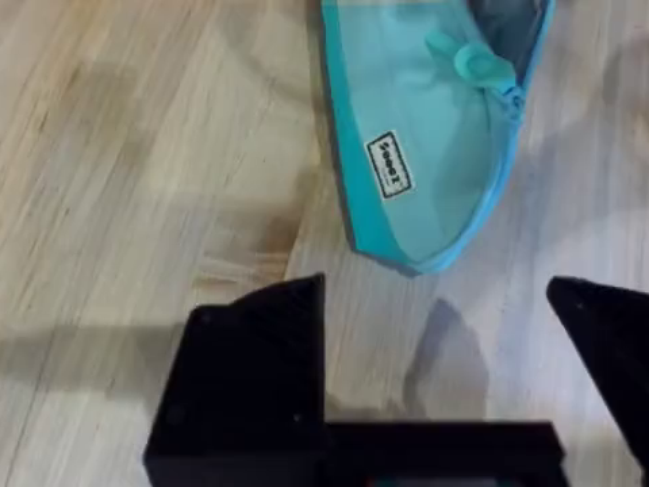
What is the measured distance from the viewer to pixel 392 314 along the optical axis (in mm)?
287

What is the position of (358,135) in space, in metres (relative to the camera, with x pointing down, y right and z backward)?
(-0.059, 0.019, -0.271)

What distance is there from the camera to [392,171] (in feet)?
0.849

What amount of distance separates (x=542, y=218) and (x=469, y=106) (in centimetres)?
13.8

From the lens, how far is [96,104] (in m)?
0.271

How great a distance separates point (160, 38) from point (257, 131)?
0.256ft

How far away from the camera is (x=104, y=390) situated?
238 mm

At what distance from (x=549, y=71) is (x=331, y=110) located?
0.178 meters

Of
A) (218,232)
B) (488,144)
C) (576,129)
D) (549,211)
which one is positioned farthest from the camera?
(576,129)

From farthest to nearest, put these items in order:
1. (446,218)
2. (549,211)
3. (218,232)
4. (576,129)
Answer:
(576,129) > (549,211) > (218,232) > (446,218)

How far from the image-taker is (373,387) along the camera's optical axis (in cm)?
27.3

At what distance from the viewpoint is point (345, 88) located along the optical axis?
281 millimetres

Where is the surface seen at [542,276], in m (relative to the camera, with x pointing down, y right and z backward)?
(0.022, 0.143, -0.322)

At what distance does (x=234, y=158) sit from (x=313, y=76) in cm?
7.7

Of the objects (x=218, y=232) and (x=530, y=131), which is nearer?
(x=218, y=232)

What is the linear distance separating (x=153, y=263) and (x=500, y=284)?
0.686 feet

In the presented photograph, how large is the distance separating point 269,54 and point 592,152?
0.791 ft

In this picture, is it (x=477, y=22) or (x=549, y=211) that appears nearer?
(x=477, y=22)

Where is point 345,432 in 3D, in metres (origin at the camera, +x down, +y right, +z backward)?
(0.042, 0.005, -0.109)

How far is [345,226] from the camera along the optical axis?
0.292 m

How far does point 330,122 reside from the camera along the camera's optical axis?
1.006 ft

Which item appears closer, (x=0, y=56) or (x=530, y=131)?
(x=0, y=56)

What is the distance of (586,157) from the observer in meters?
0.356
